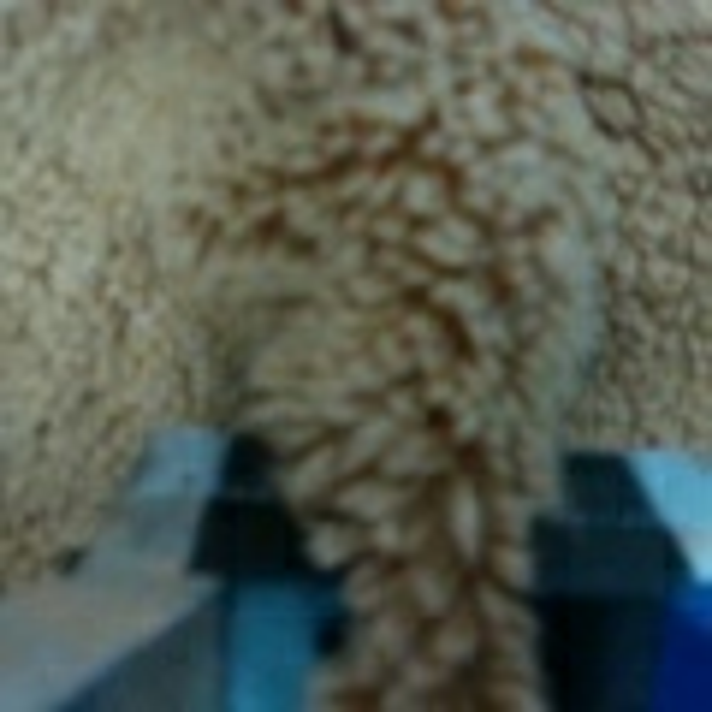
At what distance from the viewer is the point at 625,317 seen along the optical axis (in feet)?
0.47

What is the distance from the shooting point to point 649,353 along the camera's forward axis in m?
0.15

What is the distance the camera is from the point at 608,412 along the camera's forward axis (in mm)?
145

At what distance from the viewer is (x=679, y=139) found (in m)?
0.14

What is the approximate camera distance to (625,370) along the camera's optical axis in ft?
0.48

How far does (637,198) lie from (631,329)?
0.02 m

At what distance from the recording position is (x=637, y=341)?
0.14m

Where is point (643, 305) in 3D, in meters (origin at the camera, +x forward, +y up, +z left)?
(0.145, 0.013, -0.041)

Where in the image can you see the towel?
(430, 447)

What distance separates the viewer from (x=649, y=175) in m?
0.14

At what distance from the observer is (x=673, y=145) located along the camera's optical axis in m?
0.14

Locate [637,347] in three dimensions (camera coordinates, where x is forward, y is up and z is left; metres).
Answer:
(0.145, 0.006, -0.041)
